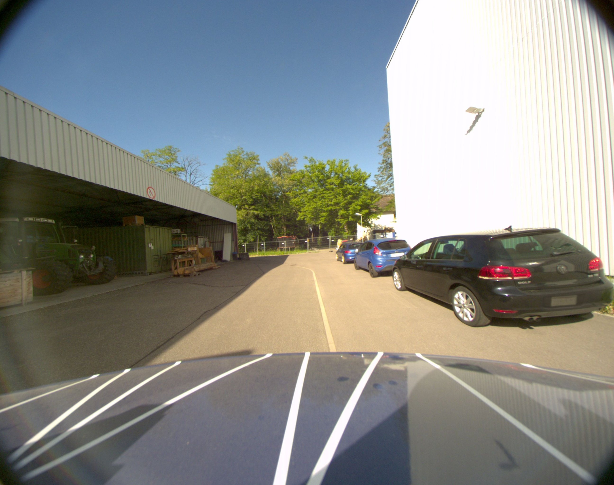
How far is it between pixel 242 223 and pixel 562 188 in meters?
32.2

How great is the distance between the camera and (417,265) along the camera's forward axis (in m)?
5.24

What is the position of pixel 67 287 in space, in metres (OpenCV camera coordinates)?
(-8.76, 1.56, 7.83)

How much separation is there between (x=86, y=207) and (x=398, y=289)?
66.8 feet

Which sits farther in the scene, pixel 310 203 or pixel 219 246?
pixel 310 203

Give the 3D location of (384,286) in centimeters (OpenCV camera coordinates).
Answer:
(258, 139, 727)

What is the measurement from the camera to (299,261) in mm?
19146

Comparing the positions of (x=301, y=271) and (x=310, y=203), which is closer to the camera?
(x=301, y=271)

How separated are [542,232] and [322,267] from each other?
9.67m

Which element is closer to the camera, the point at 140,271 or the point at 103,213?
the point at 140,271

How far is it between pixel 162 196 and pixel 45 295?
5.80 m

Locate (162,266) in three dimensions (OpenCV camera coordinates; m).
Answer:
(-9.22, 1.38, 13.65)

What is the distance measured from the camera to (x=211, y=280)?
10502mm

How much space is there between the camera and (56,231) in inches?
366

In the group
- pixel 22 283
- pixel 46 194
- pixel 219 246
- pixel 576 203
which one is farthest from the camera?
pixel 219 246

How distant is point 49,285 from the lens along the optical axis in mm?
7795

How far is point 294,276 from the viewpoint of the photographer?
1093 cm

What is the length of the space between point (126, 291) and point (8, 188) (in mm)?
8888

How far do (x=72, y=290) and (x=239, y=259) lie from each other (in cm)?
1343

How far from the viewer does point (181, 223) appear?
22860mm

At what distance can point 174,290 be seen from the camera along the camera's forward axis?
27.3 feet

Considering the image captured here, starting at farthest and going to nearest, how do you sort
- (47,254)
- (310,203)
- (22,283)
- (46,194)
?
(310,203) > (46,194) > (47,254) > (22,283)

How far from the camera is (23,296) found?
19.9ft
